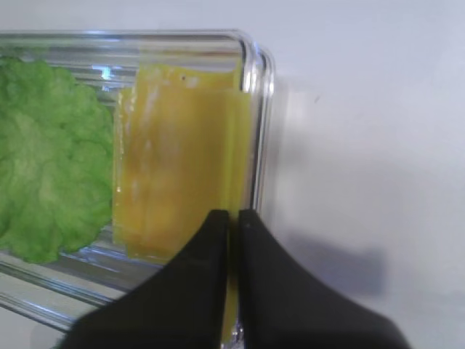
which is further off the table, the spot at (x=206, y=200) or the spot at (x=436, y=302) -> The spot at (x=206, y=200).
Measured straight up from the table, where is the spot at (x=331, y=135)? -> About 0.0 inches.
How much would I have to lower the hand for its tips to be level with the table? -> About 3.0 inches.
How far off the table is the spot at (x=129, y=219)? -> About 1.4 inches.
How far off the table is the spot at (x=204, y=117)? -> About 2.0 inches.
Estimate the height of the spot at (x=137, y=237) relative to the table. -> About 1.4 inches.
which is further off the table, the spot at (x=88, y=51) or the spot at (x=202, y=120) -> The spot at (x=202, y=120).
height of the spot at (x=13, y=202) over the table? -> About 1.4 inches.
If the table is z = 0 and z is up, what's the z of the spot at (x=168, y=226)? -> About 1.6 inches.
